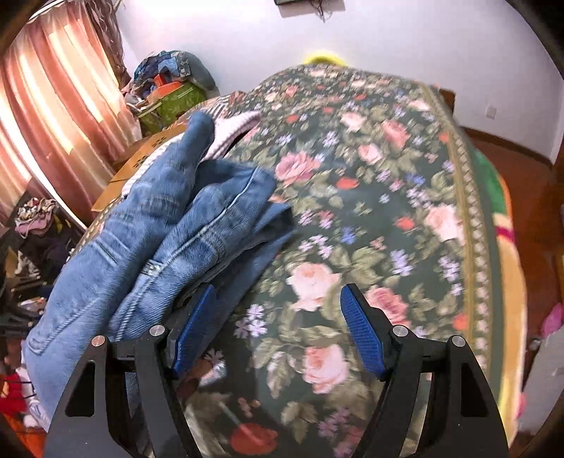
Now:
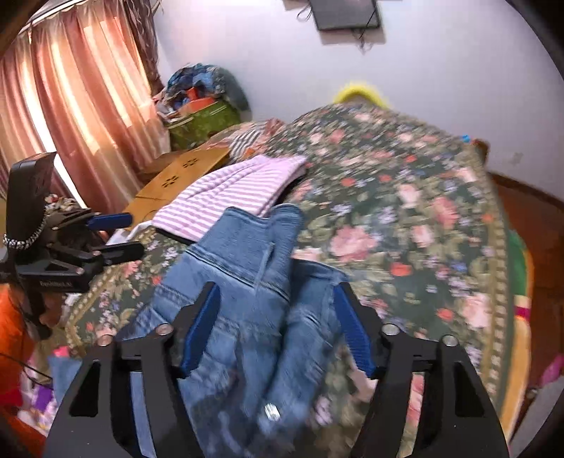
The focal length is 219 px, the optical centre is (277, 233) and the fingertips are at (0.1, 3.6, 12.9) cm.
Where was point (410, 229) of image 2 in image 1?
[357, 149]
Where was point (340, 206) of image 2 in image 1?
[283, 137]
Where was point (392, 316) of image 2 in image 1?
[339, 226]
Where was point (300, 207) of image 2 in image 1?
[247, 148]
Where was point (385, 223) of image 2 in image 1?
[329, 145]
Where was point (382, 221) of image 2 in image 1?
[325, 144]
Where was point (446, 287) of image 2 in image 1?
[403, 198]
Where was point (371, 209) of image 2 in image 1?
[313, 136]
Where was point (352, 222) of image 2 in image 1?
[295, 149]
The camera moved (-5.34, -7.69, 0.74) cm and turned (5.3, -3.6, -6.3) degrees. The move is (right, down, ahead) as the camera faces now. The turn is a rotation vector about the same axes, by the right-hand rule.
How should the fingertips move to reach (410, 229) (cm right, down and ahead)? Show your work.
Match in image 1: (357, 149)
Lens distortion: too large to triangulate
Depth ≈ 28.4 cm
Right of the camera ≈ 20.0 cm
Down from the camera ≈ -0.7 cm
Offset = (right, down, depth) - fingertips = (20.0, -0.7, 28.4) - (0.1, 3.6, 12.9) = (19.9, -4.3, 15.5) cm
Between the fingers? no
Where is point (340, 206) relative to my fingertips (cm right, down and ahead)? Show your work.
Match in image 1: (283, 137)
Lens distortion: too large to triangulate
Depth ≈ 33.6 cm
Right of the camera ≈ 10.0 cm
Down from the camera ≈ -4.3 cm
Offset = (right, down, depth) - fingertips = (10.0, -4.3, 33.6) - (0.1, 3.6, 12.9) = (9.9, -7.9, 20.7) cm
Between the fingers? no
